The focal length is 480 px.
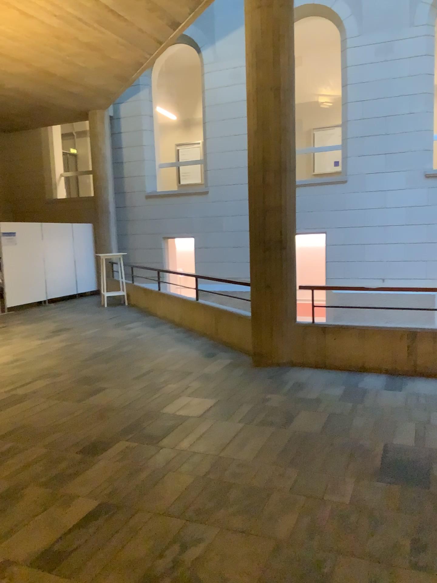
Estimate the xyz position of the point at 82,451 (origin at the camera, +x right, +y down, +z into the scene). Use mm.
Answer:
(-982, 1200, 3510)

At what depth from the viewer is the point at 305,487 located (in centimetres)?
292

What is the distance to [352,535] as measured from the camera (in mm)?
2459

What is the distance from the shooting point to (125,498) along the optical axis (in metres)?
2.85

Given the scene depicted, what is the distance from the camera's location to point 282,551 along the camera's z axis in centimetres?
236

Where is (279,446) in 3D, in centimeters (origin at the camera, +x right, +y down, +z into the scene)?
(45, 116, 348)

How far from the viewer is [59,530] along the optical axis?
2568 mm

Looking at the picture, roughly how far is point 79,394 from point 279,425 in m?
2.05

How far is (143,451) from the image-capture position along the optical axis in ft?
11.4

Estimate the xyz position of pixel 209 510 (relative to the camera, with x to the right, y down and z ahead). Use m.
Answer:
(-0.05, 1.26, 2.71)

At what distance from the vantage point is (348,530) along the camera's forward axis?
2.49 m

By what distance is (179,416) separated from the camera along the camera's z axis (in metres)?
4.11

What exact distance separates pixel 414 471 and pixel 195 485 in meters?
1.38

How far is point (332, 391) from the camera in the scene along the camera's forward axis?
4.64 metres
